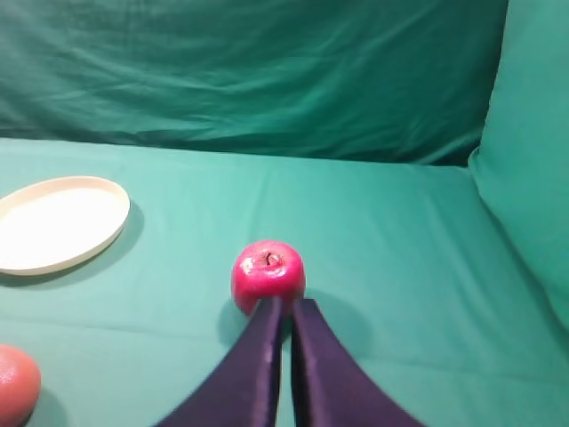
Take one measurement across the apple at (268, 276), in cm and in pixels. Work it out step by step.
Actual span ≈ 6.7 cm
Edge pixels: (232, 278), (304, 276)
Span in pixels = √((304 - 232)² + (278 - 276)²) = 72 px
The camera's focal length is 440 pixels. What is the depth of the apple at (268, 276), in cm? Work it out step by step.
Depth = focal length × actual span / span in pixels = 440 × 6.7 / 72 = 40.9 cm
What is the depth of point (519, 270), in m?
0.495
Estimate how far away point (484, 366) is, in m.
0.399
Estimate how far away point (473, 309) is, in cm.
45.1
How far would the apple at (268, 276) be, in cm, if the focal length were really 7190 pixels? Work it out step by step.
Depth = focal length × actual span / span in pixels = 7190 × 6.7 / 72 = 669.1 cm
